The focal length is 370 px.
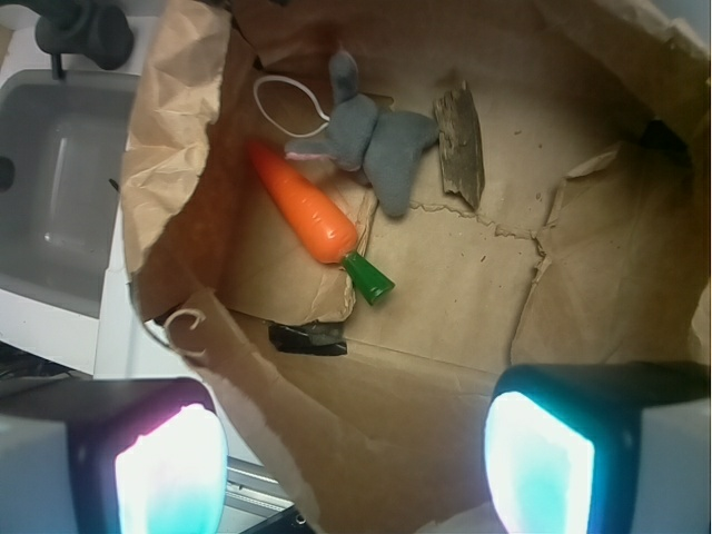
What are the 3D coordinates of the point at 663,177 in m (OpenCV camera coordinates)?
(0.184, -0.054, 0.191)

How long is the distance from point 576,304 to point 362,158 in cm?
15.3

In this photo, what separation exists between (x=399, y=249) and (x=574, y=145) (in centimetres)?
12.2

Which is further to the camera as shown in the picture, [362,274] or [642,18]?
[362,274]

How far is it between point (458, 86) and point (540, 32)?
4.9 cm

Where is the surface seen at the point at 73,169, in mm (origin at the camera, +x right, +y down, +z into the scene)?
(-264, -103, 349)

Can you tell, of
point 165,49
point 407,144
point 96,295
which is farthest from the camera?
point 96,295

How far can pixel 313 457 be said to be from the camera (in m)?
0.123

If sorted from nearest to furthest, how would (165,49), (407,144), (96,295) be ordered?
(165,49), (407,144), (96,295)

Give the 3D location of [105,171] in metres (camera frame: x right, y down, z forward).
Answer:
(-0.227, -0.098, 0.346)

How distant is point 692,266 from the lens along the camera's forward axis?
0.181 meters

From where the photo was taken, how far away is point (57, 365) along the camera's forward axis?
29.4 centimetres

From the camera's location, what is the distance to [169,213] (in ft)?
0.388

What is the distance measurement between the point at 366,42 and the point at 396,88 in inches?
1.21

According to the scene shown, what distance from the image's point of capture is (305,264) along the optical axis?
0.228 meters

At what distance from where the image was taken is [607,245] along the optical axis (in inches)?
8.20

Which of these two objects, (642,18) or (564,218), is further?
(564,218)

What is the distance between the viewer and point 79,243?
35.1 cm

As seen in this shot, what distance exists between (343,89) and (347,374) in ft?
0.506

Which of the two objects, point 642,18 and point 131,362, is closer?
point 642,18

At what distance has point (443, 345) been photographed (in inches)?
8.88

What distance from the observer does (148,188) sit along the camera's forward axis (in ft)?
0.396

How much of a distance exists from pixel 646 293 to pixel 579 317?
1.59 inches
